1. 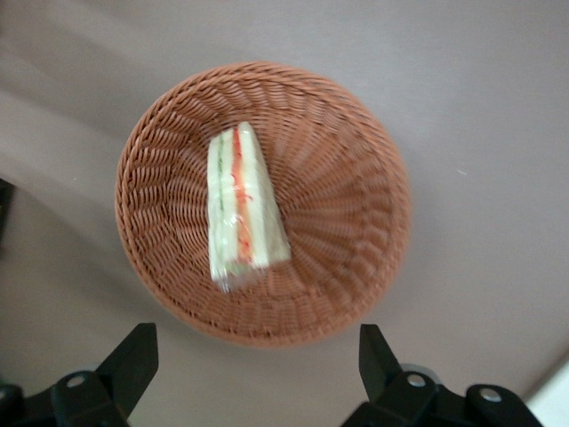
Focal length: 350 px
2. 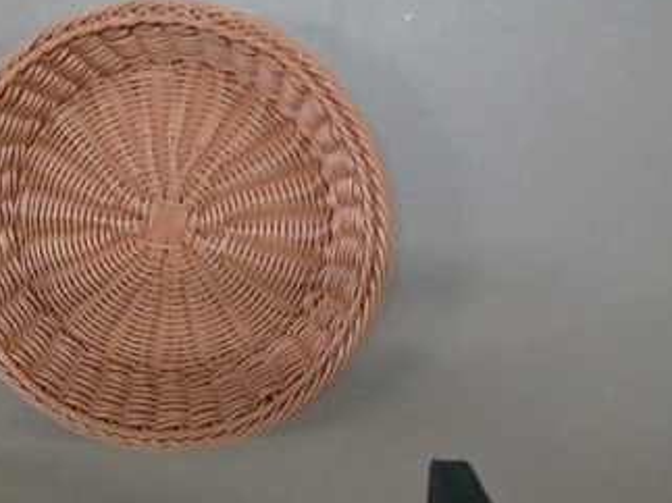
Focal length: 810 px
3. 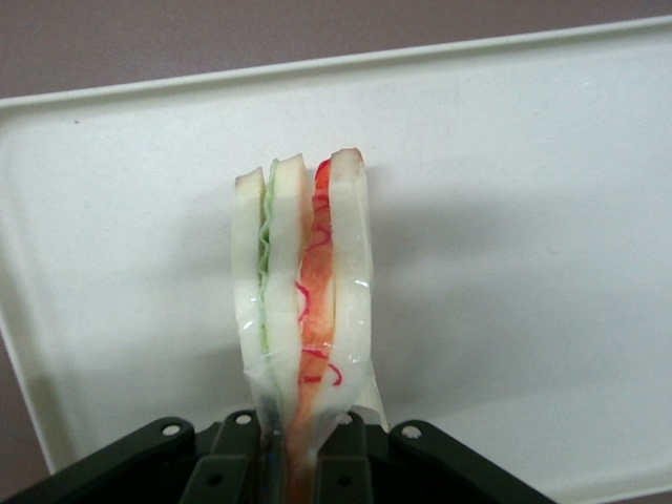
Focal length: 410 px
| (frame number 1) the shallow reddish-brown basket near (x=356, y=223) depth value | 14.8 inches |
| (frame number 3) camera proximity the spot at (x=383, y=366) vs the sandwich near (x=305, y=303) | The sandwich near (x=305, y=303) |
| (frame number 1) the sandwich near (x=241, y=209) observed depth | 11.4 inches |
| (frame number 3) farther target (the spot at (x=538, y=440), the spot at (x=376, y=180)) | The spot at (x=538, y=440) |
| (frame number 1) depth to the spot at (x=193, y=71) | 13.9 inches |
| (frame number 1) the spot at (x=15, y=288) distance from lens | 18.0 inches |
